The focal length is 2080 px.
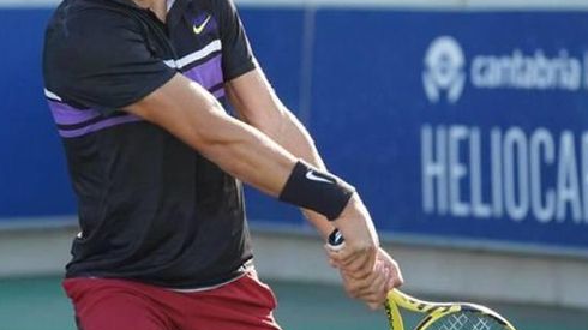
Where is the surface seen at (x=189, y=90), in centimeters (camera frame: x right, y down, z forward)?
(-26, -19, 524)

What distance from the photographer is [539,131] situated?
439 inches

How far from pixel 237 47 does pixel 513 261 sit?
6.07 m

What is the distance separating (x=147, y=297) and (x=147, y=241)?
0.14 metres

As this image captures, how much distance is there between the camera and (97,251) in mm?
5440

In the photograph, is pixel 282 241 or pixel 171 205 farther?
pixel 282 241

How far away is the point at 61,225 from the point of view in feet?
41.6

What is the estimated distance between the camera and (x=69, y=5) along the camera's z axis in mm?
5385

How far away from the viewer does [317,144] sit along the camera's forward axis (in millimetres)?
12166

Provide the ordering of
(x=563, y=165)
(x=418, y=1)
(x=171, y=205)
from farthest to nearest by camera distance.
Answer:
(x=418, y=1) > (x=563, y=165) > (x=171, y=205)

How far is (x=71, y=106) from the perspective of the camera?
5.38 metres

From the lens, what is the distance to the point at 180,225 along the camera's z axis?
5.41 m

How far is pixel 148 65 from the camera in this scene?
5250mm

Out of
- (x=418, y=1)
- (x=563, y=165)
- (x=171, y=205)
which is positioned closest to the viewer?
(x=171, y=205)

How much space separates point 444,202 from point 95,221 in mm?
6387

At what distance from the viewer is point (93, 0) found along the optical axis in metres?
5.35

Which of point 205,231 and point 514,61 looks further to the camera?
point 514,61

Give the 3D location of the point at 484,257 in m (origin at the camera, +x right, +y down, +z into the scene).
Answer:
(1.06, 0.51, 11.64)

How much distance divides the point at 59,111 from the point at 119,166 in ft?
0.76

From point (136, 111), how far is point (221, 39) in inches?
18.8

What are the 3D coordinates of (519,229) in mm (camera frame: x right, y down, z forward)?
(1219, 351, 11338)

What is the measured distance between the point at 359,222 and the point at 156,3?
810mm

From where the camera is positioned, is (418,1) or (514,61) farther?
(418,1)
